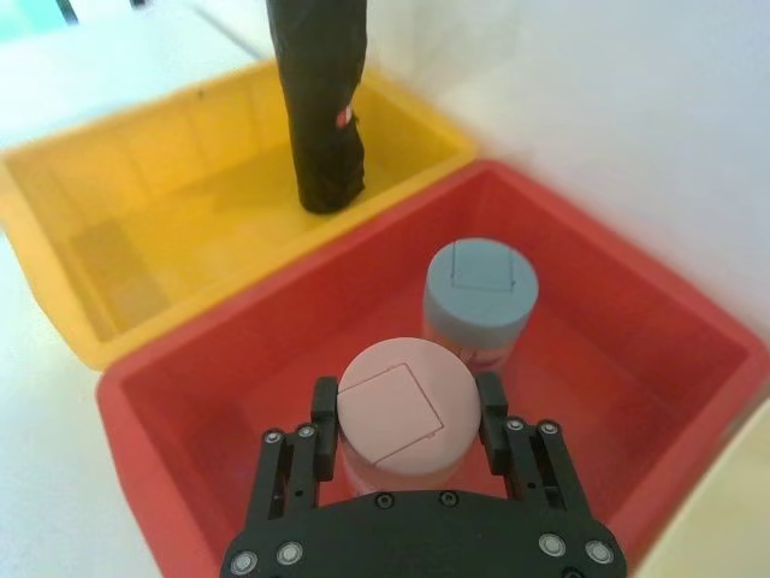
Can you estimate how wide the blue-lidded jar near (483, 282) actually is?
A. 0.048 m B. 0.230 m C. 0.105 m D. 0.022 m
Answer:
A
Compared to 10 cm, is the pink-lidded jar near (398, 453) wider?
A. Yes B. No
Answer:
B
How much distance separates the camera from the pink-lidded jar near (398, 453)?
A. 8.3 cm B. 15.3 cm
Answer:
B
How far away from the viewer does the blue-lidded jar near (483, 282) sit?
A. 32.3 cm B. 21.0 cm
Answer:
B
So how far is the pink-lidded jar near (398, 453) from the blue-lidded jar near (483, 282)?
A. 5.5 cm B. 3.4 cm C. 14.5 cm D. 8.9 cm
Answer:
D
